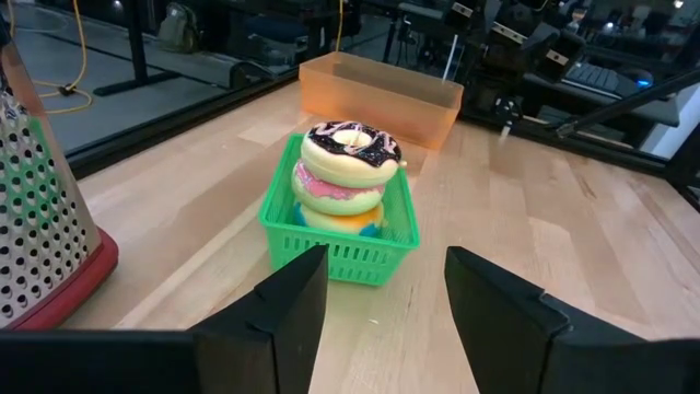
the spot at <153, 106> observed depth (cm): 244
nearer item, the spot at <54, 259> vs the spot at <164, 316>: spot at <54, 259>
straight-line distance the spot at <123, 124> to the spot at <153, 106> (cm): 34
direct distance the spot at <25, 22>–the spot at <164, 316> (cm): 468
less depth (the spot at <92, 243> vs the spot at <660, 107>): spot at <92, 243>
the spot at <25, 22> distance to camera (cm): 335
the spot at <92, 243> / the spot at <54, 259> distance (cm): 3
